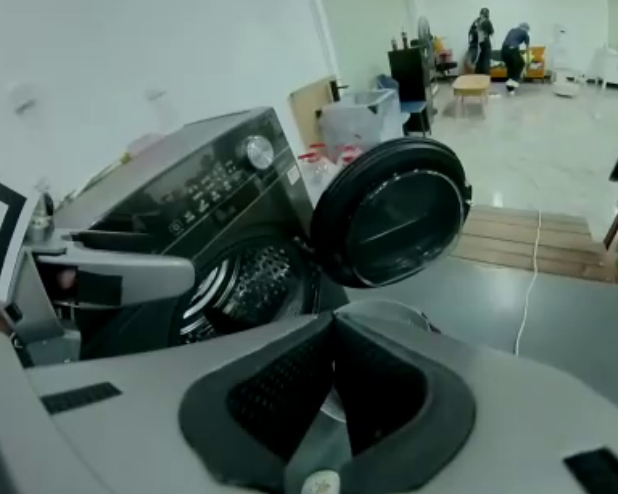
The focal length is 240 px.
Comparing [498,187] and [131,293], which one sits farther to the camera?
[498,187]

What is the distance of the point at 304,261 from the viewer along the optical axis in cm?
65.3

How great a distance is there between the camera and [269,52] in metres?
1.21

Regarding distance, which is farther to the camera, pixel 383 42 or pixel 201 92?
pixel 383 42

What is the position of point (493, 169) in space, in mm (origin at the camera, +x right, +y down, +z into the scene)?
(1623, -625, 1701)

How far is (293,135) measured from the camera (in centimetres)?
156.6

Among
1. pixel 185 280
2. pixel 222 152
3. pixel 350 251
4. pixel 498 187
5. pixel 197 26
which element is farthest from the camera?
pixel 498 187

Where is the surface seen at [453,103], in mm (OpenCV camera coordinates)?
(2275, -2205, 2977)

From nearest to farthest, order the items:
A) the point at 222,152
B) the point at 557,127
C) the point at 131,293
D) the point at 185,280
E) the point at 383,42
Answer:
1. the point at 131,293
2. the point at 185,280
3. the point at 222,152
4. the point at 557,127
5. the point at 383,42

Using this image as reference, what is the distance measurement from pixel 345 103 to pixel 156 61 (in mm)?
1370

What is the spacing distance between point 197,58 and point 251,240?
1.08 metres

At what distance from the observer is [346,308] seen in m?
0.71

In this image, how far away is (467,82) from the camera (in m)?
2.38

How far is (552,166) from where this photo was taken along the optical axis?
1.45m

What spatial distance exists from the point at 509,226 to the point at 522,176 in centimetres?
87.9

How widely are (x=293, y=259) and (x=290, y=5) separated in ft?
5.82

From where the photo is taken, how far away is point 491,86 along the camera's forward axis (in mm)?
3088

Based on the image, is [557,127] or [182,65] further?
[557,127]

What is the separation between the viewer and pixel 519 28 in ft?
7.32

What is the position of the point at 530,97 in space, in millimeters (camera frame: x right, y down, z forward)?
(3596, -2281, 2484)

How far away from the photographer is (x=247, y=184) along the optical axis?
0.43 metres

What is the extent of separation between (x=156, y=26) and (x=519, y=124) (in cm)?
359.0

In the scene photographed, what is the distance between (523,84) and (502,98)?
52.68 inches
